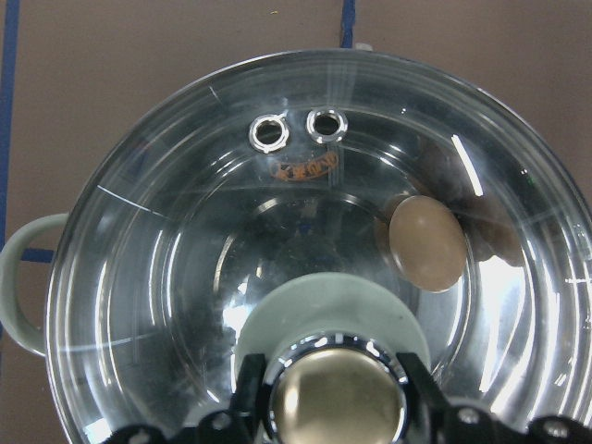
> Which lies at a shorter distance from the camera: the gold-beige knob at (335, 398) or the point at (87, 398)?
gold-beige knob at (335, 398)
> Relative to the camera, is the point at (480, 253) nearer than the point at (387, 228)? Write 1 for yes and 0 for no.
1
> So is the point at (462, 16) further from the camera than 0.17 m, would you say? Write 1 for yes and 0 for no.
1
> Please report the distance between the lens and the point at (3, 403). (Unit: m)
0.323
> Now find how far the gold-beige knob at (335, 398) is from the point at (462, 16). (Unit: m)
0.292
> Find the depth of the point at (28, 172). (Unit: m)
0.314
